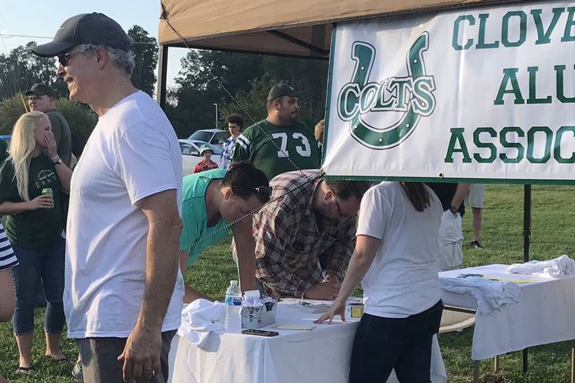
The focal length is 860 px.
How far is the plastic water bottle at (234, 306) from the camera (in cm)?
379.7
